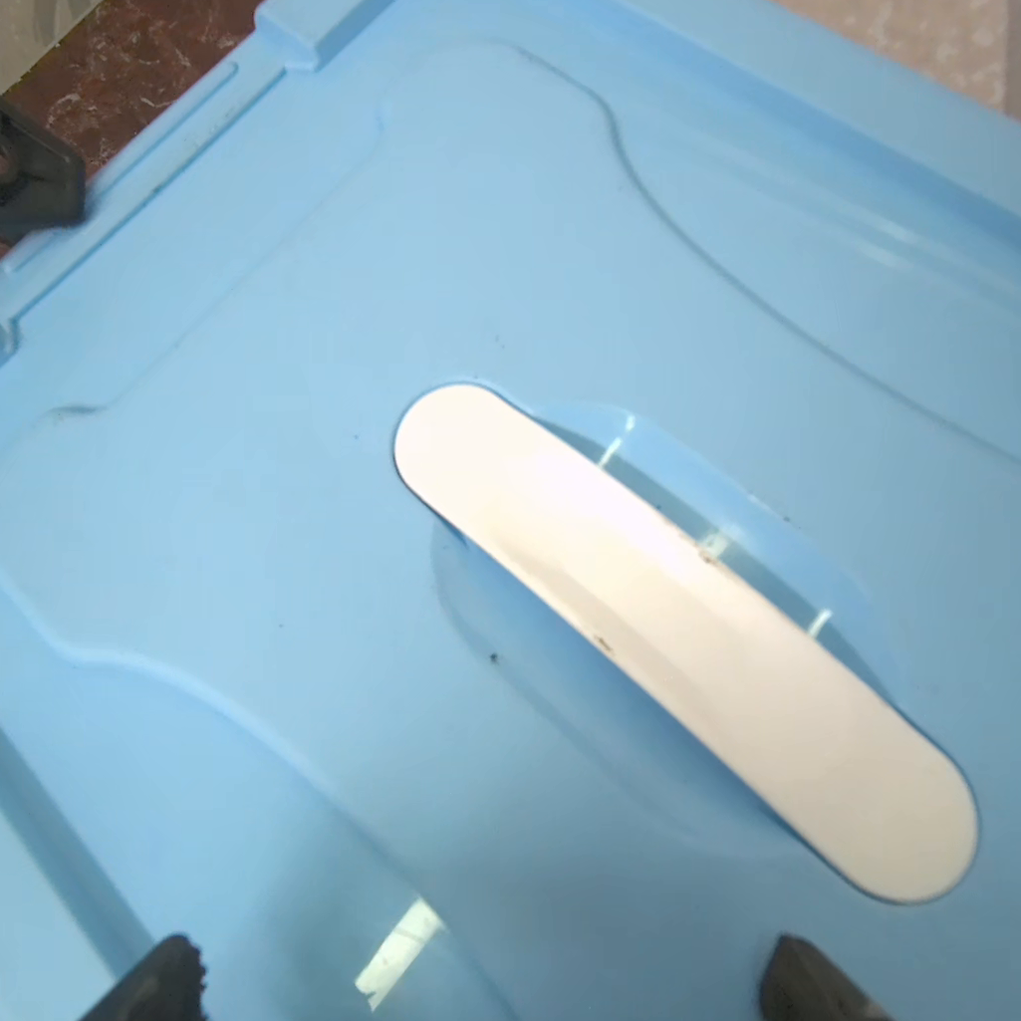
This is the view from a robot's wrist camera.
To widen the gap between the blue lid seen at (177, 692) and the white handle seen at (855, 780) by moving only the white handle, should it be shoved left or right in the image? Right
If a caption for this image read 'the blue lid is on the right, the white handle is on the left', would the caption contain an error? Yes
